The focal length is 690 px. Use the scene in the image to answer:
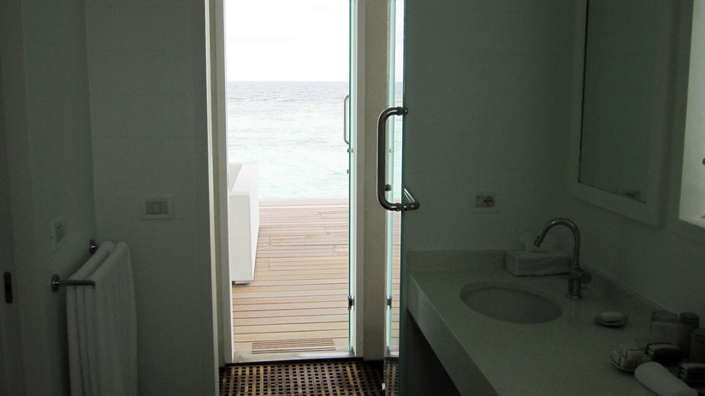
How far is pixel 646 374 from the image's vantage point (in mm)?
1512

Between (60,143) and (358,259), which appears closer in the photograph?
(60,143)

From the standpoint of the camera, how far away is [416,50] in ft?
7.75

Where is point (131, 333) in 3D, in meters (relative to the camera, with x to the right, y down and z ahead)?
(-0.78, 0.48, 2.42)

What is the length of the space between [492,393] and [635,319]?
662 mm

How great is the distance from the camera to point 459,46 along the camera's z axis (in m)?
2.38

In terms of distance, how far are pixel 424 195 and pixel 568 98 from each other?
2.02 ft

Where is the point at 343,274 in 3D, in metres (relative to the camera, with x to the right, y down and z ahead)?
(-0.07, 0.58, 5.24)

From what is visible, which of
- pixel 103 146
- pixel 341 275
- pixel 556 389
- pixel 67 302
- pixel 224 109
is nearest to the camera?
pixel 556 389

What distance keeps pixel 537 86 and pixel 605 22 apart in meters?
0.34

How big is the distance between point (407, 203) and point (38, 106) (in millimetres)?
1076

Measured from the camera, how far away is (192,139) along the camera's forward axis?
2.47m

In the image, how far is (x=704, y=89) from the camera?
65.8 inches

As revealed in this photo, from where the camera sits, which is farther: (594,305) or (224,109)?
(224,109)

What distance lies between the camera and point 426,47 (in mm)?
2366

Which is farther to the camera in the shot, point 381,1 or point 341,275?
point 341,275

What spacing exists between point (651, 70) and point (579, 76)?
0.48 m

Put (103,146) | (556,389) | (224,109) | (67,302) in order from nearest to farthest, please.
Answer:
(556,389) → (67,302) → (103,146) → (224,109)

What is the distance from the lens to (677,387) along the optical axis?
1.43m

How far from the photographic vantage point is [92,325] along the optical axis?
2.08 m

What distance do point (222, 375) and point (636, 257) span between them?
7.25ft

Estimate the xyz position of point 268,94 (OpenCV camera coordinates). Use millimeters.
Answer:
(-2425, -2980, 19727)

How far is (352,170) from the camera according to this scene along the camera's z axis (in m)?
3.51
